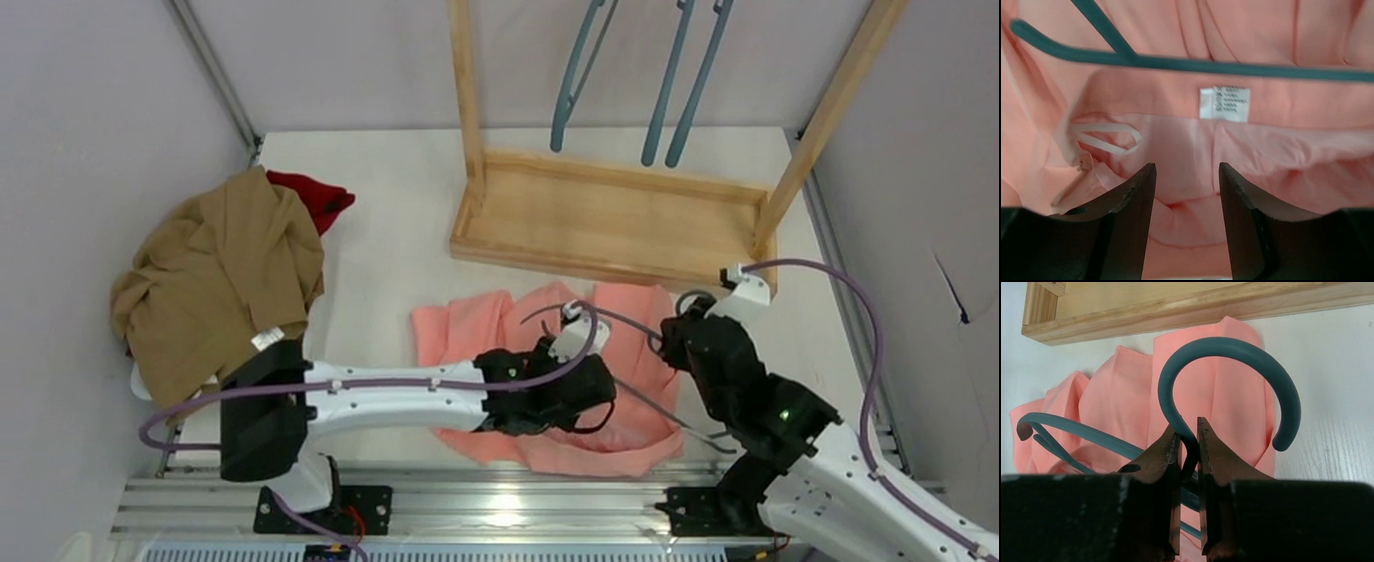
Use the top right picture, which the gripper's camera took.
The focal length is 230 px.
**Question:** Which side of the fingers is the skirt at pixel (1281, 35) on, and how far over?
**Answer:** right by 8.5 cm

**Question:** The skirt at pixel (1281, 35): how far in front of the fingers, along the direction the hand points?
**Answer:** 11.2 cm

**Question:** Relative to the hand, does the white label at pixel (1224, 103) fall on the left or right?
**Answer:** right

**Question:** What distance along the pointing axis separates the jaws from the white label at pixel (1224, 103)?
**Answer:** 7.4 cm

